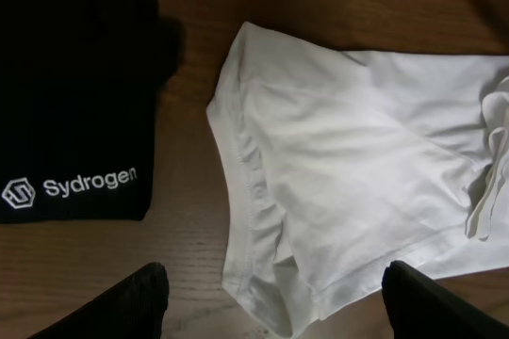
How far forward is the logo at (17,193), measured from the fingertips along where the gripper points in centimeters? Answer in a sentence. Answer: Only counting the approach direction, the logo at (17,193) is forward of the fingertip plane by 11.2 cm.
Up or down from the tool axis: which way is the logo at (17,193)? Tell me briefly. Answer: Move the gripper down.
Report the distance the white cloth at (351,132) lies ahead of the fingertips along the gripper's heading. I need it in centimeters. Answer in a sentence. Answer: The along-axis distance from the fingertips to the white cloth at (351,132) works out to 19.7 cm.
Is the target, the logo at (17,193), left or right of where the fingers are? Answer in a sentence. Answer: The side of the gripper that the logo at (17,193) is on is the left.
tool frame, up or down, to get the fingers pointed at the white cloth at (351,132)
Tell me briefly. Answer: Move down.
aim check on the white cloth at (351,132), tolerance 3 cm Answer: no
